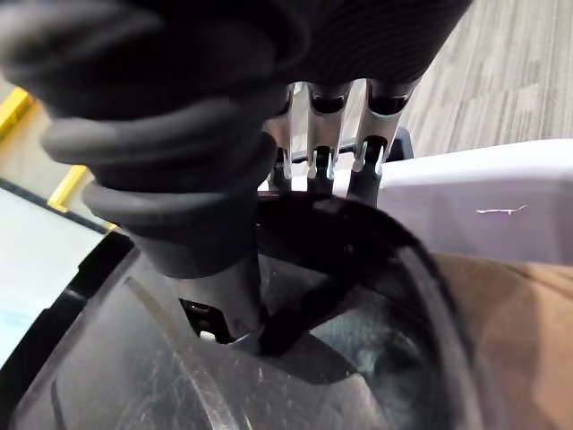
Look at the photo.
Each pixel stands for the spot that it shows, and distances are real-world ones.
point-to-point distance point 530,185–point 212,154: 0.19 metres
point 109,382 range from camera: 0.13 metres
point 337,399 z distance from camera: 0.07 metres
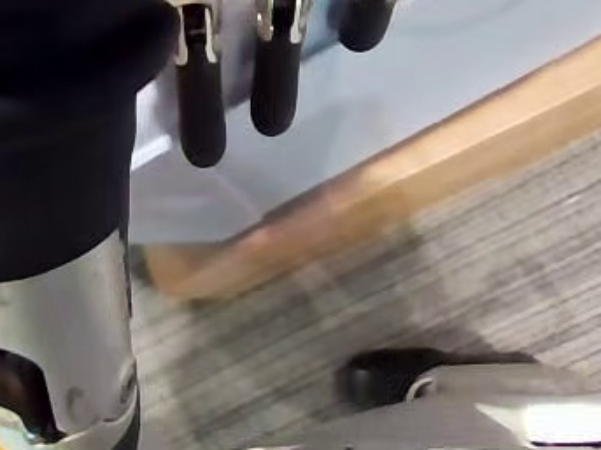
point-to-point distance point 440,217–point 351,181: 0.20 metres
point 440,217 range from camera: 0.61 metres
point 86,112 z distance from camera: 0.06 metres
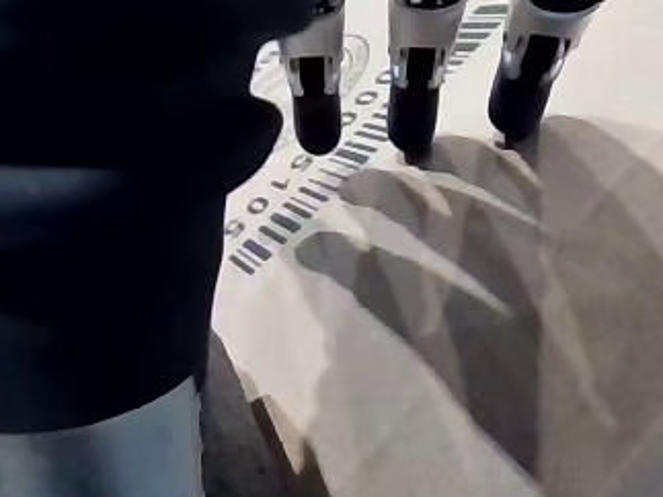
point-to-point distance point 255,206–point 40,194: 0.13 metres
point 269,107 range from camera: 0.06 metres
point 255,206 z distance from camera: 0.18 metres
